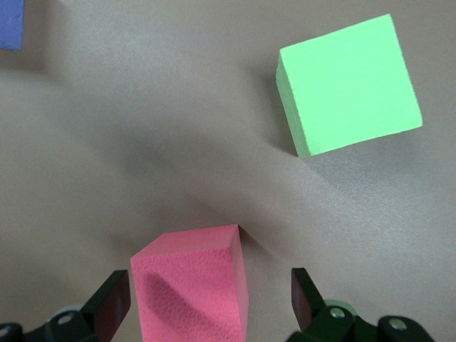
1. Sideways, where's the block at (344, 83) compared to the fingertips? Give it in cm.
7.0 cm to the right.
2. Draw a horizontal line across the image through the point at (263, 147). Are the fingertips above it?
No.
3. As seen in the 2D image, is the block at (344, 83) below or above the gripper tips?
Above.
